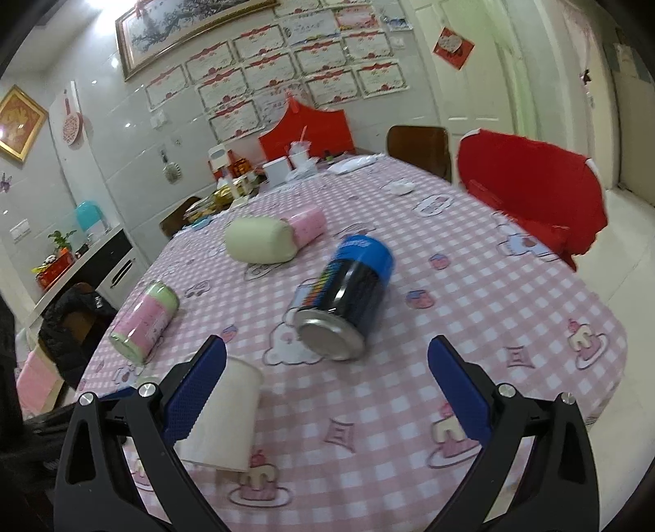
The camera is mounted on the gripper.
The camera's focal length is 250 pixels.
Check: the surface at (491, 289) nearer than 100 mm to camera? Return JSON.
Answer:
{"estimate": false}
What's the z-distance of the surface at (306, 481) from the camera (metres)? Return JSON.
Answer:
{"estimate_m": 0.132}
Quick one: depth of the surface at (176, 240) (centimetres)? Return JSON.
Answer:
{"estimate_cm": 77.7}
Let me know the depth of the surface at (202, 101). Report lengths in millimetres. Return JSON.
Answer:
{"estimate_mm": 1013}
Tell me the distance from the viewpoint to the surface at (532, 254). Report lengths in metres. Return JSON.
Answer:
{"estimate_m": 0.231}
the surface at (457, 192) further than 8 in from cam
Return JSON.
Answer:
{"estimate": true}
